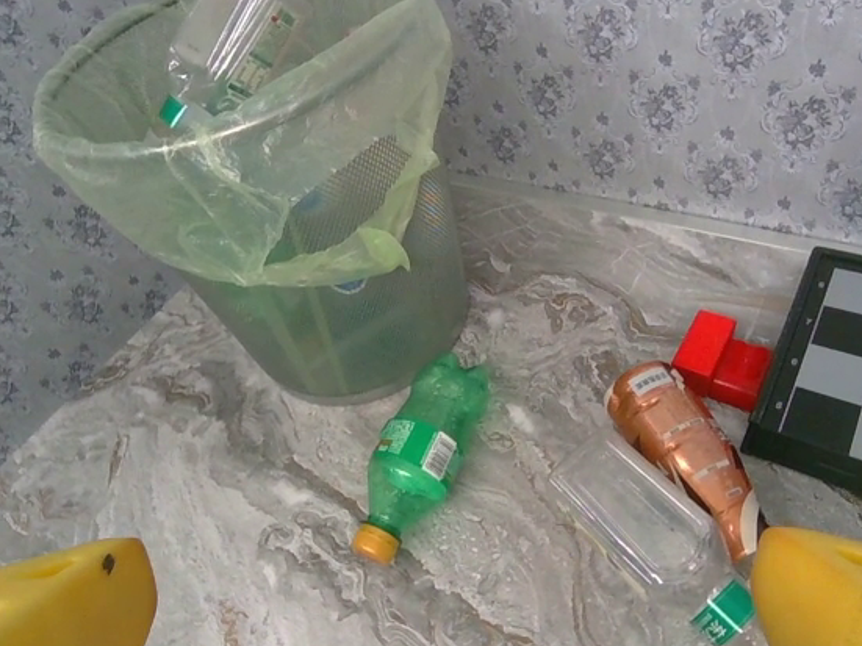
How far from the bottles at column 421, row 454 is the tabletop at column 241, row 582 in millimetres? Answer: 173 millimeters
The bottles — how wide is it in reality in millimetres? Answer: 60 millimeters
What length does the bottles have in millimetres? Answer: 160 millimeters
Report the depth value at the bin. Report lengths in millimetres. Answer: 433 millimeters
